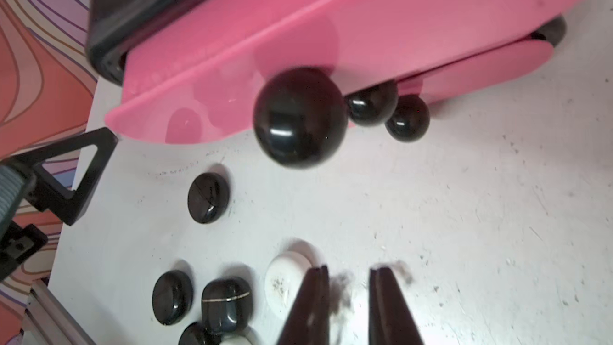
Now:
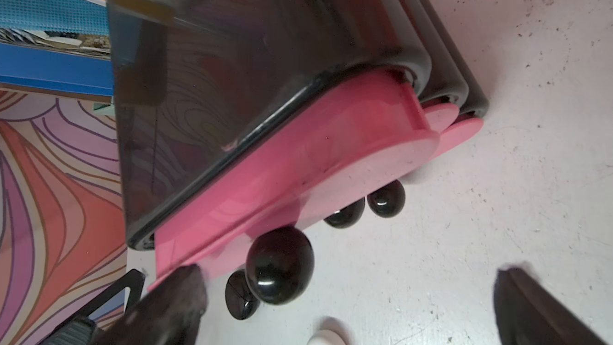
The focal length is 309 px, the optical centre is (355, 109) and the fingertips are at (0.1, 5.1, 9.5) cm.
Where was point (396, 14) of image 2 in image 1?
out of view
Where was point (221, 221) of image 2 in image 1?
[231, 29]
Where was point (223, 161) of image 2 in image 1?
out of view
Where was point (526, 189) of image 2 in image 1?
[571, 147]
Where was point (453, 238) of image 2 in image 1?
[467, 185]
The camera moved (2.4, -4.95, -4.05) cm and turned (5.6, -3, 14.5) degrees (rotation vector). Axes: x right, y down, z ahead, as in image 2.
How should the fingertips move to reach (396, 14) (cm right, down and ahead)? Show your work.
In image 1: out of view, so can't triangulate
Depth ~ 11.8 cm
Right of the camera ~ 1.6 cm
Down from the camera ~ -3.4 cm
From the fingertips = (right, down, depth) - fingertips = (1.6, -3.4, 11.8) - (0.1, 5.1, 9.5) = (1.5, -8.5, 2.3) cm
Would the fingertips close on that exact spot? no
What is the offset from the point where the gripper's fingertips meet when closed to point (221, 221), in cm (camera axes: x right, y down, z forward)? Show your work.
In image 1: (231, 29)
Lens distortion: small, but non-square pixels can throw off triangulation
Depth ~ 14.1 cm
Right of the camera ~ -6.1 cm
Down from the camera ~ 4.7 cm
From the fingertips = (right, down, depth) - fingertips = (-6.1, 4.7, 14.1) - (0.1, 5.1, 9.5) = (-6.2, -0.4, 4.6) cm
Would the fingertips close on that exact spot? no
